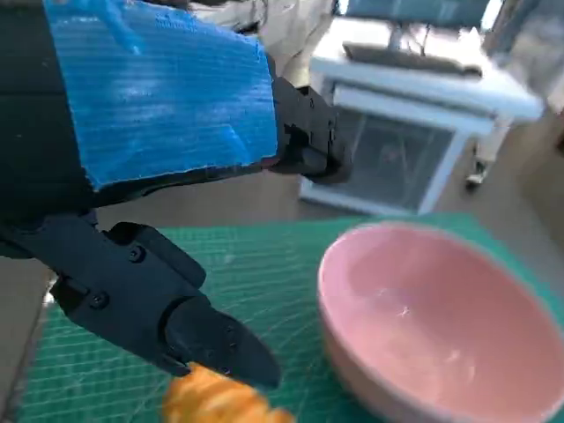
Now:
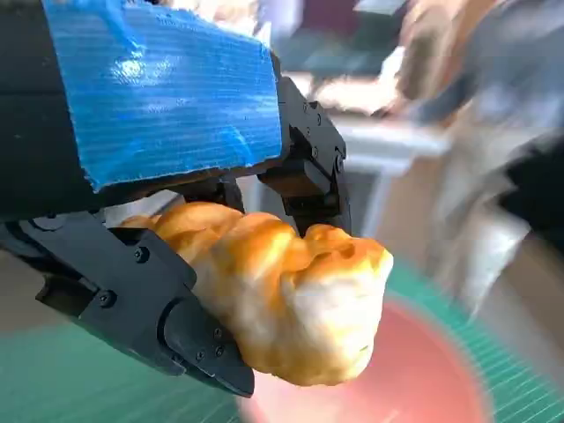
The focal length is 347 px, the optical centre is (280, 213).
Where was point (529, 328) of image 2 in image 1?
out of view
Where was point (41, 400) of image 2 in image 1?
hidden
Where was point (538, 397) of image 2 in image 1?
out of view
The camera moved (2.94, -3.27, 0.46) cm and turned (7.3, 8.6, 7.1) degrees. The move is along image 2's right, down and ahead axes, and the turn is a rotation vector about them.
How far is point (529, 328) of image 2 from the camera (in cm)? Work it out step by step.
Match in image 1: out of view, so can't triangulate
Estimated depth ≈ 152.7 cm
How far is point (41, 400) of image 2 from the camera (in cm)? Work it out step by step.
Match in image 1: hidden, so can't triangulate
Estimated depth ≈ 31.8 cm
